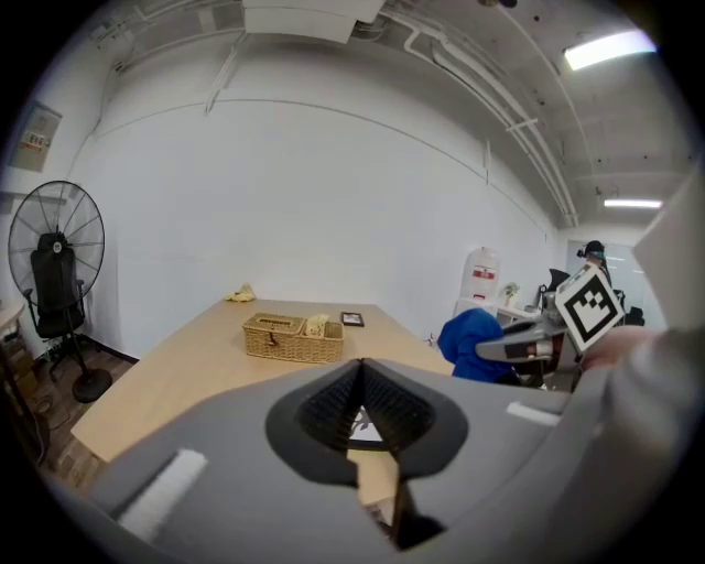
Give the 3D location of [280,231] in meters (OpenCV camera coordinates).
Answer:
(-0.448, -0.302, 0.944)

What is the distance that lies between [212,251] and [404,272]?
132.7 centimetres

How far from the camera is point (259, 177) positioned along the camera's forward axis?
0.84 metres

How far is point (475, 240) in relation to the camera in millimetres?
1410

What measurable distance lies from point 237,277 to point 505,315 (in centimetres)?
263.4

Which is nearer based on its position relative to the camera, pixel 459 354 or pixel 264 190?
pixel 459 354

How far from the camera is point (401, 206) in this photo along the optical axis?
1.13 m

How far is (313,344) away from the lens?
1.498ft

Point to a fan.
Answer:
(53,275)

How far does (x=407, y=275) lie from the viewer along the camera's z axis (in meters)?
1.24

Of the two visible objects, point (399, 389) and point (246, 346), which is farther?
point (246, 346)

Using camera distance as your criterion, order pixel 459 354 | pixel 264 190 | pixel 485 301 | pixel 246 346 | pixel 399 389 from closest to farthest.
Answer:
pixel 399 389 → pixel 459 354 → pixel 246 346 → pixel 264 190 → pixel 485 301

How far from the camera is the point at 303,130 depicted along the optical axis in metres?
0.85

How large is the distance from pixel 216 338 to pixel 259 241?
2.090ft

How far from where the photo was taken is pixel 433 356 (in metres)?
0.56

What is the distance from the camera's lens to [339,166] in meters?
0.96

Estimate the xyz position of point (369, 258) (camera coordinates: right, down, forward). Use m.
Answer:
(0.107, -0.159, 1.130)

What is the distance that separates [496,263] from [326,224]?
1.43 meters
